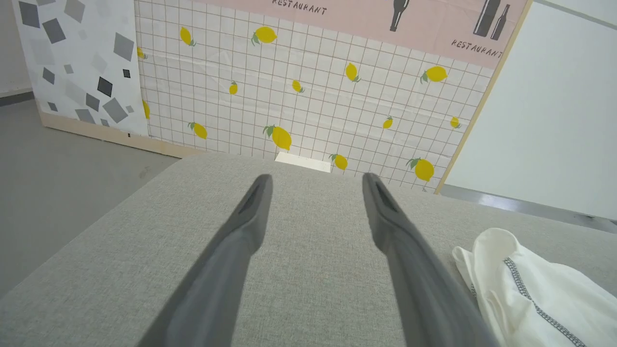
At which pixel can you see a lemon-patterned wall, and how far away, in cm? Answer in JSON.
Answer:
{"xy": [313, 86], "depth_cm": 86.0}

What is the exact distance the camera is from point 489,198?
3.843ft

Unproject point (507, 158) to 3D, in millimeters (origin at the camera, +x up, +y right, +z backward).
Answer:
(29, 934, -1073)

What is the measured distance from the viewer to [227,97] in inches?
35.91

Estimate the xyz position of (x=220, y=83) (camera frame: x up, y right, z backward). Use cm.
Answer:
(30.7, -32.6, -88.9)

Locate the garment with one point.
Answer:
[530, 289]

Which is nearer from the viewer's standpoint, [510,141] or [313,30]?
[313,30]

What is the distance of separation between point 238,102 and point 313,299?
2.736ft

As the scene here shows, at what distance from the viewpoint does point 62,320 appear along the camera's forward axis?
0.17 m

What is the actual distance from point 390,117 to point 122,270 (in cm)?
86.3

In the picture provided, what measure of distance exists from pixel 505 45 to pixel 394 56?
0.35 meters

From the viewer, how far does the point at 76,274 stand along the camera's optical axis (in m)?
0.21

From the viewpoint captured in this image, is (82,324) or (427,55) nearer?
(82,324)

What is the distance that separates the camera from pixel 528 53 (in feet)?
2.86

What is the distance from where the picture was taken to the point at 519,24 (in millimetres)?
709

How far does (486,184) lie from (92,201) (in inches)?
65.31

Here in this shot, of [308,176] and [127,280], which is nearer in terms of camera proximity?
[127,280]

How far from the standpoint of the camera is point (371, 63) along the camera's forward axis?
80.6 cm

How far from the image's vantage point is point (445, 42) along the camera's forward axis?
2.474 feet
